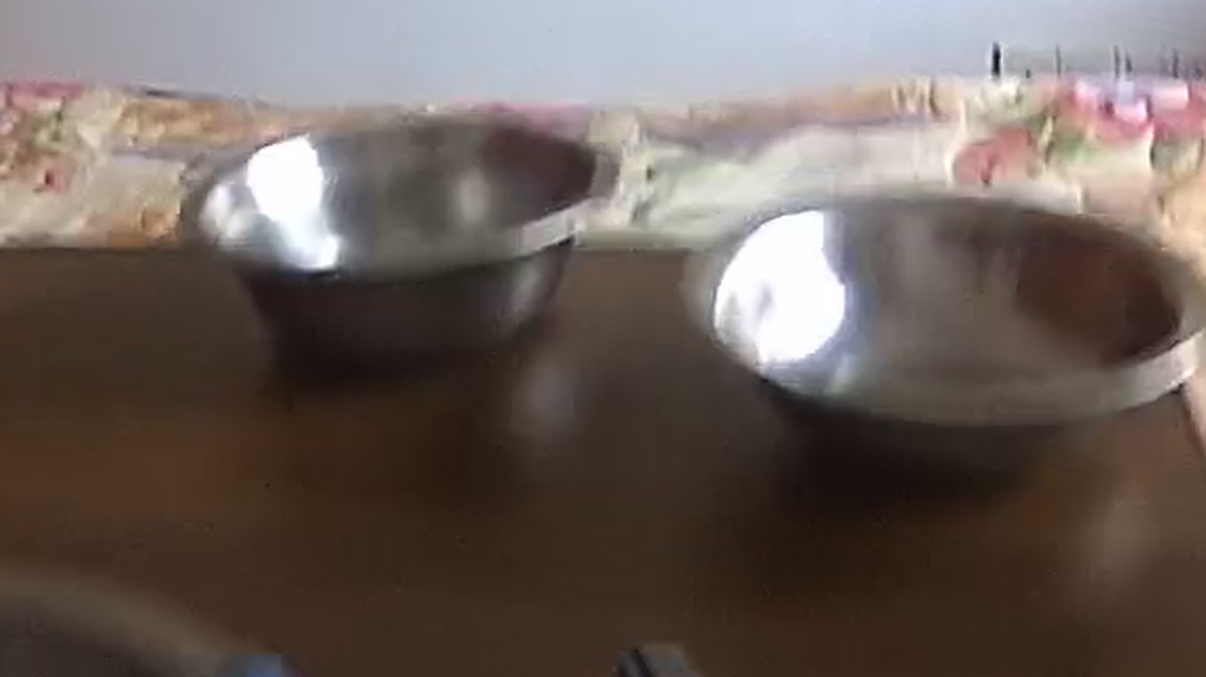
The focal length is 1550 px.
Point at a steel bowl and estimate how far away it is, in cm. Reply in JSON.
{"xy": [409, 193], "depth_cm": 46.5}
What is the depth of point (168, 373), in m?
0.44
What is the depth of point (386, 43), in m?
2.20
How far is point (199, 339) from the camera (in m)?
0.45
